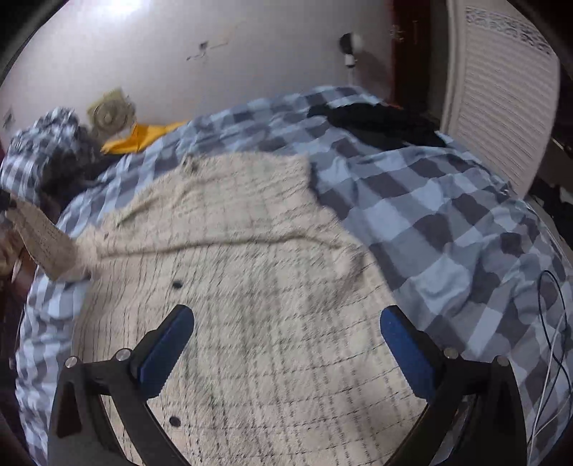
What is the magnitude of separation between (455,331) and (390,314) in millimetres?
196

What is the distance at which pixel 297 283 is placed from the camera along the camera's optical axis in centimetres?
26.2

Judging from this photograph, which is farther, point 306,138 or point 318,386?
point 306,138

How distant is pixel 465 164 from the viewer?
40.0 cm

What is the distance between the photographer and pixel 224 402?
179 mm

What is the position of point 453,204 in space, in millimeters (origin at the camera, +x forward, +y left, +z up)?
(327, -316, 77)

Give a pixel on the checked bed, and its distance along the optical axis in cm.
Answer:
(447, 222), 30.1 cm

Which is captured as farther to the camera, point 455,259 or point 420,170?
point 420,170

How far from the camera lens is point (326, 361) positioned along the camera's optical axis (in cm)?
20.6

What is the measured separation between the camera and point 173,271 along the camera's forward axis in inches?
11.50

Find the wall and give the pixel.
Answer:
[214, 47]

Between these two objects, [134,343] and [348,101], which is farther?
[348,101]

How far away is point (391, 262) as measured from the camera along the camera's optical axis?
0.271 m

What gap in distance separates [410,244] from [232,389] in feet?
0.970

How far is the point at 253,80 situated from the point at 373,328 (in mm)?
1961

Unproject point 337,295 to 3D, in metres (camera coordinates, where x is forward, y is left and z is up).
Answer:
(0.247, -0.059, -0.059)

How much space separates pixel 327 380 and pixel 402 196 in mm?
317

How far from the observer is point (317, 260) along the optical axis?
276 mm

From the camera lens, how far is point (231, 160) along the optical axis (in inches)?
16.09
